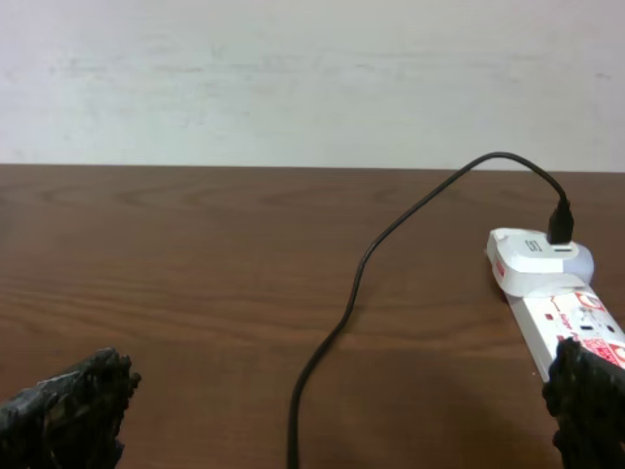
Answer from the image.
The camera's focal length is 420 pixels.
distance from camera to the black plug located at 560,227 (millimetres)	326
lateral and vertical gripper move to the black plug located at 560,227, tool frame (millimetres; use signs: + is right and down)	(178, 61)
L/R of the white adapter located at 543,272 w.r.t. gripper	right
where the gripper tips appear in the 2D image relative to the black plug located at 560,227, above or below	below
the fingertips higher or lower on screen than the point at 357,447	higher
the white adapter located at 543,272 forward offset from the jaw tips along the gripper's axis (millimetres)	207
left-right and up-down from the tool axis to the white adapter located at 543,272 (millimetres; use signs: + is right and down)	(161, 89)
